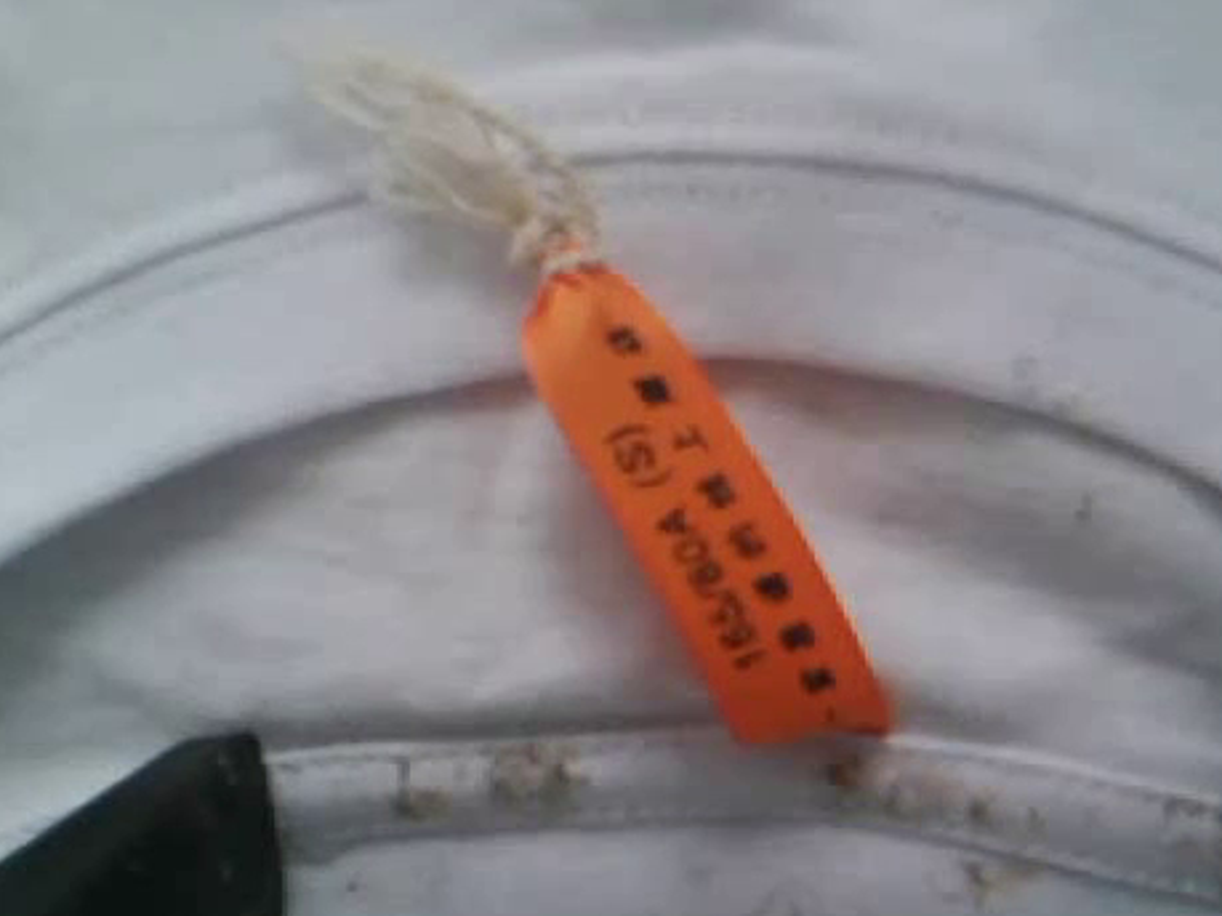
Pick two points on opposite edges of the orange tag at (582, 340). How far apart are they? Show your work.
Actual size: about 6.5 cm
Opposite edges: (404, 66), (839, 734)
Apparent size = sqrt((839 - 404)^2 + (734 - 66)^2) = 797 px
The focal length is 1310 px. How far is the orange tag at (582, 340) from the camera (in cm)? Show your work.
Distance from the camera = focal length * actual size / apparent size = 1310 * 6.5 / 797 = 10.7 cm
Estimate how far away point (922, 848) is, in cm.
11.8
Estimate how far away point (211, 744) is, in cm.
11.3
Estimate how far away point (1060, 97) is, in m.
0.111
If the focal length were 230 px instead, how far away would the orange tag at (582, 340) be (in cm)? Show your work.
Distance from the camera = focal length * actual size / apparent size = 230 * 6.5 / 797 = 1.9 cm
